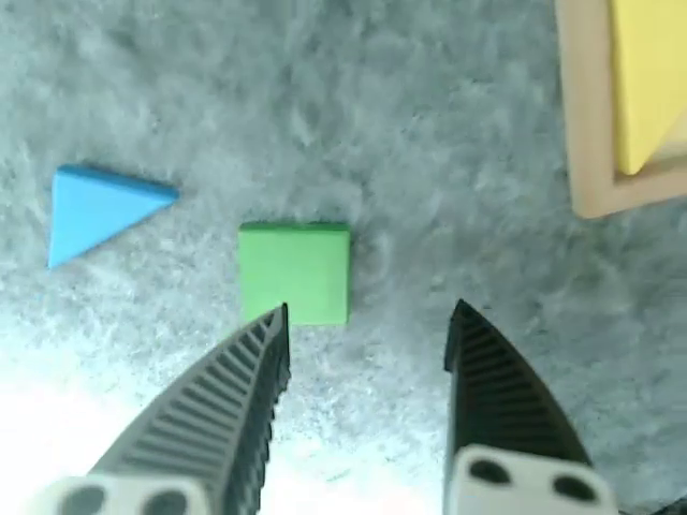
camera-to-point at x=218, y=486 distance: 0.075 metres
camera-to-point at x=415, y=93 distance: 0.145 metres
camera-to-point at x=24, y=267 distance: 0.172 metres
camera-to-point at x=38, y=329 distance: 0.184 metres
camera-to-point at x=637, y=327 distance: 0.189 metres
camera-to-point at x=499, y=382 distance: 0.095 metres
